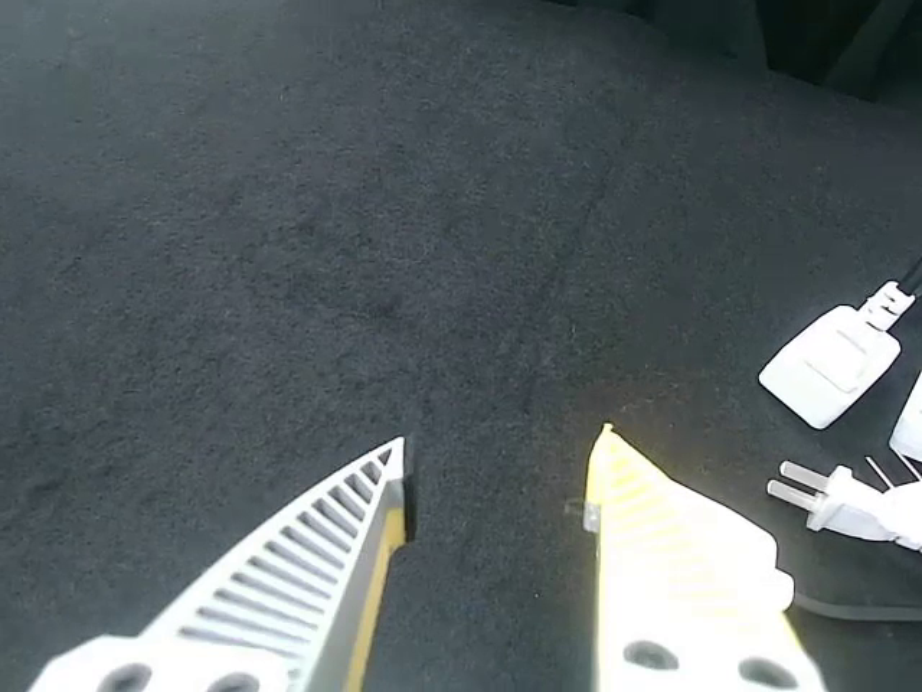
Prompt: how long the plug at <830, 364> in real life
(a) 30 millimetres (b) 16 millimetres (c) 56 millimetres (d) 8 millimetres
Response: c

